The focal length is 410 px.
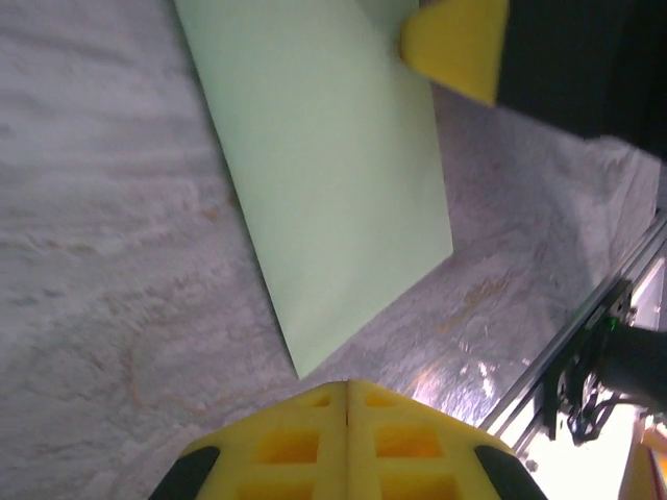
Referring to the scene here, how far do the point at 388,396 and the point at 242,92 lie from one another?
0.09 meters

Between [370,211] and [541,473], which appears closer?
[370,211]

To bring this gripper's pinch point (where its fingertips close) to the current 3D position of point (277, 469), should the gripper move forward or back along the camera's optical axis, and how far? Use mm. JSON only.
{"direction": "back", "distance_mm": 35}

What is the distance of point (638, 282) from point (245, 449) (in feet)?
1.85

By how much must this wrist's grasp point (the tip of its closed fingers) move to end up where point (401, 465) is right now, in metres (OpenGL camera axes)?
(0.008, 0.004, 0.034)

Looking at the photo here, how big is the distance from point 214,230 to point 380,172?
6.9 centimetres

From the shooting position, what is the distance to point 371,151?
0.15 metres

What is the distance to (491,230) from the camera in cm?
21.8

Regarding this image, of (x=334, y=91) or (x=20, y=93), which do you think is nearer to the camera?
(x=20, y=93)

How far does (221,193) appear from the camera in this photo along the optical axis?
0.11 m

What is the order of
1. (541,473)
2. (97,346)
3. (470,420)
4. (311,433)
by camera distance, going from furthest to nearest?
1. (541,473)
2. (470,420)
3. (97,346)
4. (311,433)

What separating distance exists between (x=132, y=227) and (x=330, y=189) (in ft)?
0.21

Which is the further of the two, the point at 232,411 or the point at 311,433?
the point at 232,411

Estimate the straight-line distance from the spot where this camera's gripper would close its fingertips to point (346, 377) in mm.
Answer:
65

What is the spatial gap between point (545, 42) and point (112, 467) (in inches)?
6.38

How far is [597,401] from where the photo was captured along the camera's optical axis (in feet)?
1.21

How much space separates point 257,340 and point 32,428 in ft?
0.19

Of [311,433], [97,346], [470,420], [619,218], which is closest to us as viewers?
[311,433]

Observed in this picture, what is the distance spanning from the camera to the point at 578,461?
1.350 ft

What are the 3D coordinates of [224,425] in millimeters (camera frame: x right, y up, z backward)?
(-34, -53, -123)

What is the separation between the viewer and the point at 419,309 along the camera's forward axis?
184 millimetres

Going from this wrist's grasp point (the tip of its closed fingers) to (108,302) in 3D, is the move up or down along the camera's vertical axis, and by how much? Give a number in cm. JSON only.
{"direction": "up", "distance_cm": 2.3}

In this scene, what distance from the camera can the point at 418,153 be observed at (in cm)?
16.7

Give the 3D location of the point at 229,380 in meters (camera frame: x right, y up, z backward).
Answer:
(-0.032, -0.039, -0.122)

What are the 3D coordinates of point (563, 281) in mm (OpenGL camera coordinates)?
(170, -24, -307)

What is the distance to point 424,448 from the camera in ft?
0.23

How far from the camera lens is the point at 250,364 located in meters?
0.13
